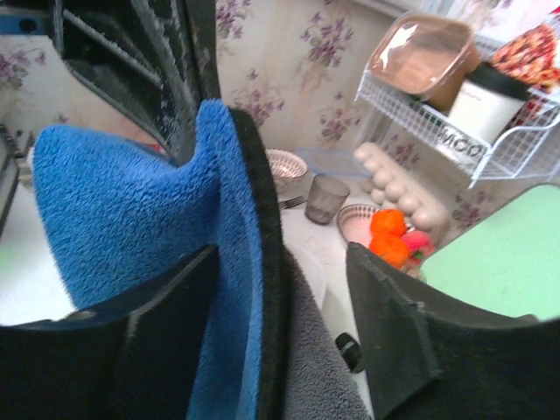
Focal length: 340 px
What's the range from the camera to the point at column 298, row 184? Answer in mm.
687 millimetres
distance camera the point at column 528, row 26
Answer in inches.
23.4 inches
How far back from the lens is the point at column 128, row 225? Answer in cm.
11.4 centimetres
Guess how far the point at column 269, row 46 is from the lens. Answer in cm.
67.3 centimetres
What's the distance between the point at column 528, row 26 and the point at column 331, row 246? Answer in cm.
51.5 centimetres
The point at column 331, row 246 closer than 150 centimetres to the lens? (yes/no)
Yes
